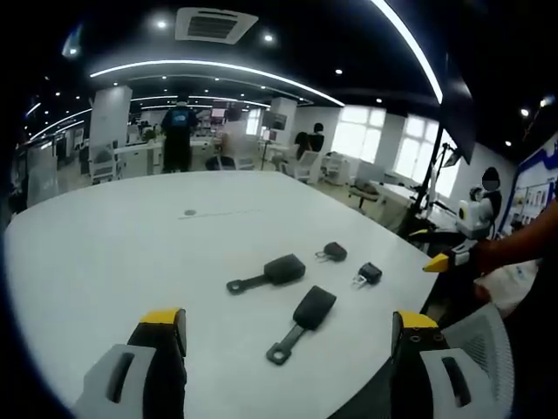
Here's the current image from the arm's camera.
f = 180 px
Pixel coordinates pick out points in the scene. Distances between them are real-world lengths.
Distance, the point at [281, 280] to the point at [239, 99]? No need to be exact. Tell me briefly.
It's about 6.9 metres.
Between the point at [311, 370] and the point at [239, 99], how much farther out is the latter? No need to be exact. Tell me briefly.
by 5.1 metres
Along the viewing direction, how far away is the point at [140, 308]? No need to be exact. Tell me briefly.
Looks like 0.2 metres.
